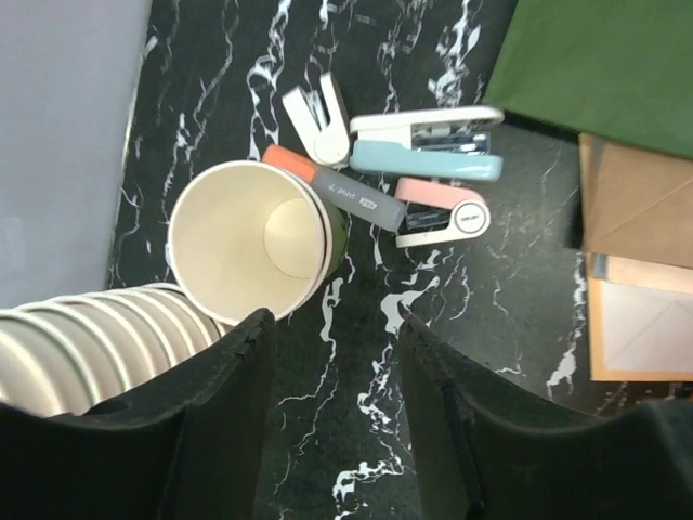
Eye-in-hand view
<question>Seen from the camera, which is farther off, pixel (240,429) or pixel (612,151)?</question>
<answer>Pixel (612,151)</answer>
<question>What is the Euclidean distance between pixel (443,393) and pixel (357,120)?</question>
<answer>273 mm</answer>
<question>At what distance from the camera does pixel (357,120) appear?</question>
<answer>327 mm</answer>
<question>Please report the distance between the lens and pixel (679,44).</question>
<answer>269 mm</answer>
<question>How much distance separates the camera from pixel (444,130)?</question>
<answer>324 mm</answer>
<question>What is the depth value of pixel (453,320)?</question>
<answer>350 mm</answer>
